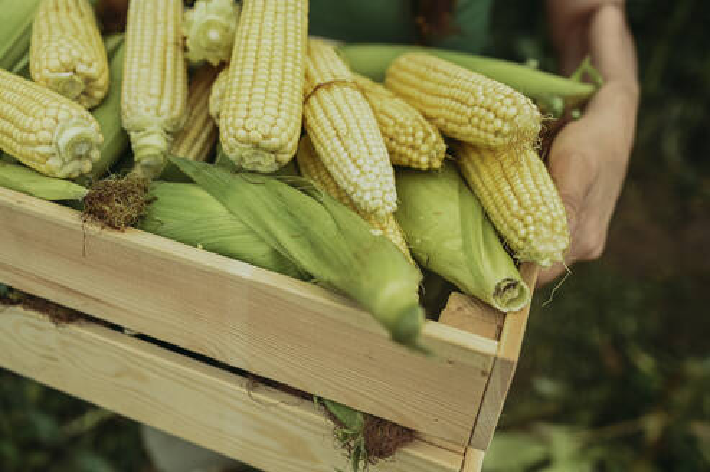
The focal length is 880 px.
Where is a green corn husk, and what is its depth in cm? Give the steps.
Position in the image: (488, 66)
Endpoints: (339, 49), (595, 89)
Apparent size = √((595 − 339)² + (89 − 49)²) = 259 px
Actual size ≈ 21.0 cm
Depth = focal length × actual size ÷ apparent size = 880 × 21.0 ÷ 259 = 71.4 cm
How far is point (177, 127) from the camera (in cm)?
66.2
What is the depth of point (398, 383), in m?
0.547
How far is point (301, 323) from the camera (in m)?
0.546
